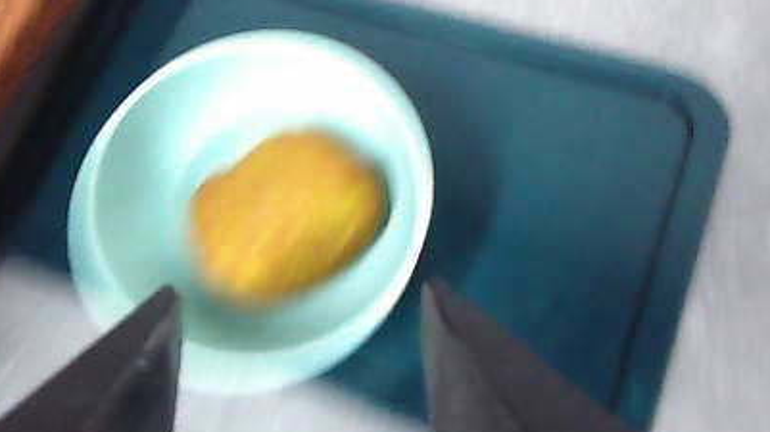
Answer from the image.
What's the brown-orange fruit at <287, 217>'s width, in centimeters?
5.2cm.

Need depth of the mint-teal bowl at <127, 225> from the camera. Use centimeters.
31.0cm.

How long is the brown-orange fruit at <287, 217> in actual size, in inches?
2.9in.

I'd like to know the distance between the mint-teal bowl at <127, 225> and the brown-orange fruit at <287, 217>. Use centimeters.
6.0cm.

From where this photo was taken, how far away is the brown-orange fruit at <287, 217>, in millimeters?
295mm.

